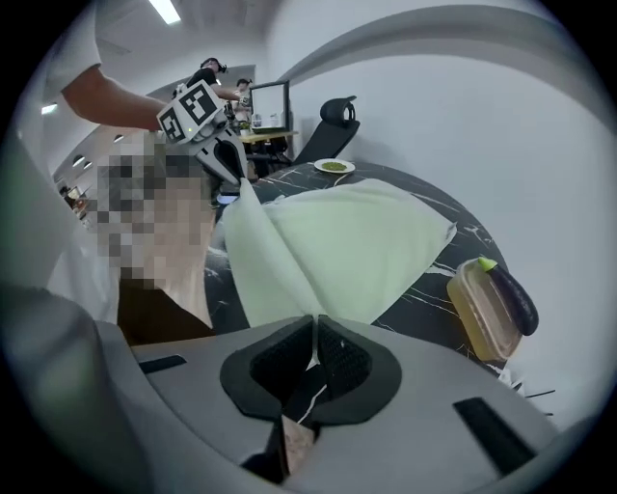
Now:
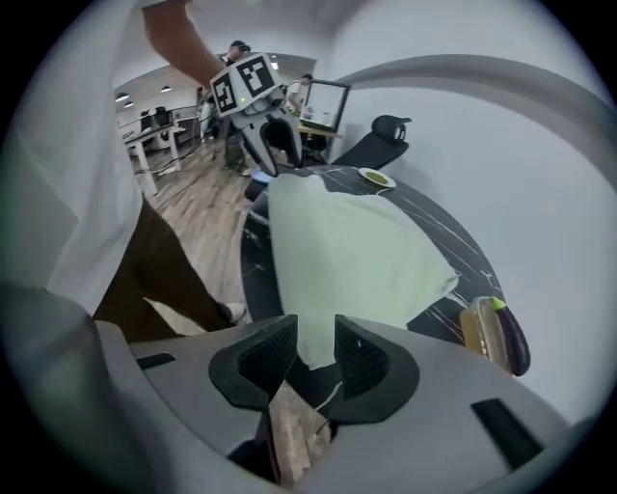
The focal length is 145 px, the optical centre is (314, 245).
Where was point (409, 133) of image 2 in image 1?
[359, 110]
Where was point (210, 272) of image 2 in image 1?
hidden
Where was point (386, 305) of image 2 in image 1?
[354, 305]
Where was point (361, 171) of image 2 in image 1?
[316, 164]
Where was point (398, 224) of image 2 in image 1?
[360, 209]
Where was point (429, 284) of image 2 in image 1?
[404, 265]
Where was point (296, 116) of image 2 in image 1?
[246, 128]
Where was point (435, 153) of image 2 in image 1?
[390, 122]
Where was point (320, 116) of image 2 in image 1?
[268, 119]
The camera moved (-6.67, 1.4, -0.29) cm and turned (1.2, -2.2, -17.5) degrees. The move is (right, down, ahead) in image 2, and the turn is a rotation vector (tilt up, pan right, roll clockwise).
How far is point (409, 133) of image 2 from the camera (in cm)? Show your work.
In image 1: (359, 110)
Lens distortion: too large to triangulate
Estimated depth ≈ 78.5 cm
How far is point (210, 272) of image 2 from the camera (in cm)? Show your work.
In image 1: hidden, so can't triangulate
Estimated depth ≈ 85.4 cm
